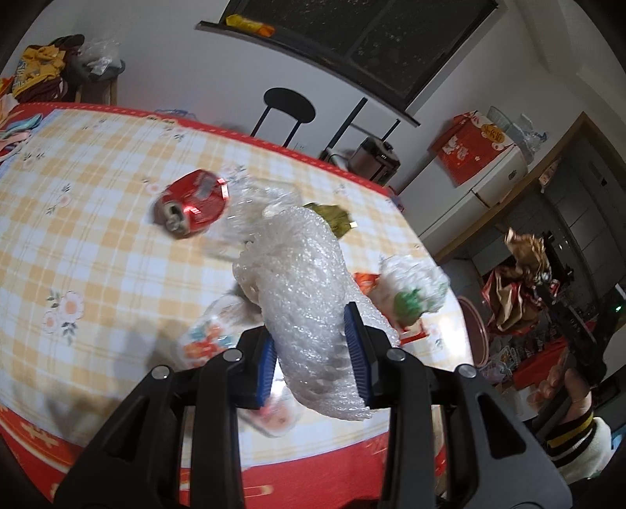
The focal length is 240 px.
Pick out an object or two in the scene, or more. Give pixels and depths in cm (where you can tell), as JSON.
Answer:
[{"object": "yellow-and-white checked tablecloth", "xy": [97, 254]}, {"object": "red can", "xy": [192, 203], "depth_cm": 29.0}]

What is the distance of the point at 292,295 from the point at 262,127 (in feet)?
4.681

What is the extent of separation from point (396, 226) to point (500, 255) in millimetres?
3108

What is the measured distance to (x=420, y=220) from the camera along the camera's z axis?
1784 millimetres

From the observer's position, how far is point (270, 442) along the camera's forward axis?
8.11 inches

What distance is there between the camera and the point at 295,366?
103mm

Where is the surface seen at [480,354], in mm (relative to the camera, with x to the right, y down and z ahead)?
(573, 356, 625)

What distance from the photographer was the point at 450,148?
1529 millimetres

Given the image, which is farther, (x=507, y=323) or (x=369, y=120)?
(x=369, y=120)

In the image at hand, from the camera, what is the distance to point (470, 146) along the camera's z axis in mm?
1379

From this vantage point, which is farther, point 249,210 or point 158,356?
point 249,210

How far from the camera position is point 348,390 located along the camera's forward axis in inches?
4.17

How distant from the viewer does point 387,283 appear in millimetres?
345

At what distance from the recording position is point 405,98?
145.8 cm

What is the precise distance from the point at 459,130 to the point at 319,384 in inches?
79.45

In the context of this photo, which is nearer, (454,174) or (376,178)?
(376,178)

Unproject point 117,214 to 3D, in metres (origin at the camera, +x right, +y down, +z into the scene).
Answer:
(-0.281, -0.052, 0.257)

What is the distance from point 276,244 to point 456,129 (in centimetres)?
199.2
